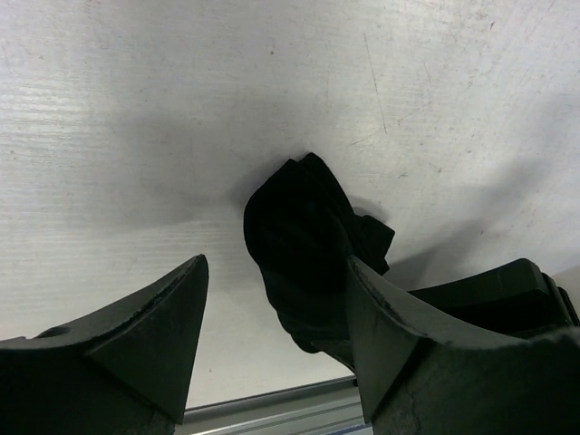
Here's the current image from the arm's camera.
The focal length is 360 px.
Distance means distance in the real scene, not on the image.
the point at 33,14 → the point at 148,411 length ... 12.3 centimetres
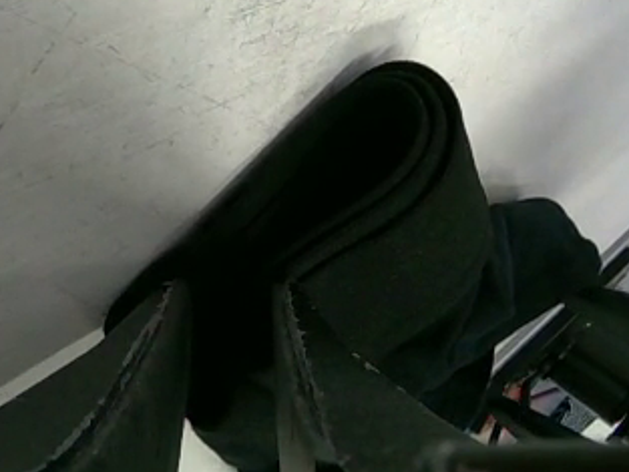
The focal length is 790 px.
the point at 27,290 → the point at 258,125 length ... 5.1 centimetres
